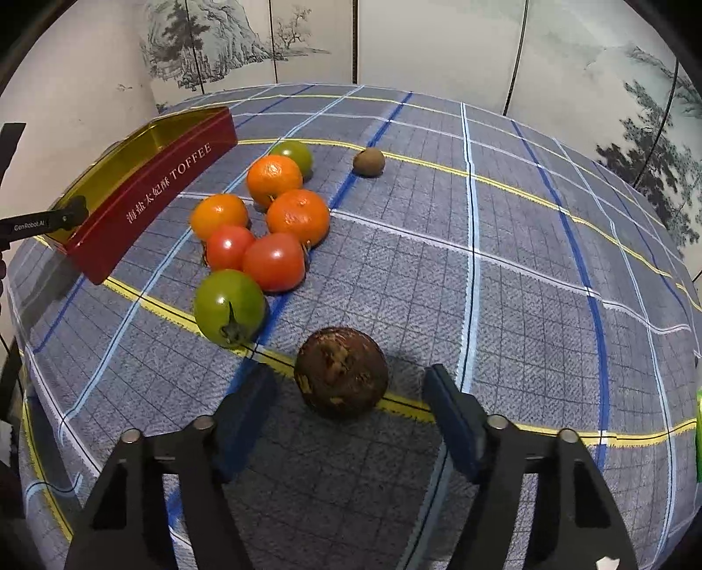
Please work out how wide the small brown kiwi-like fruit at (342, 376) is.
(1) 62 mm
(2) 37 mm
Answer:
(2) 37 mm
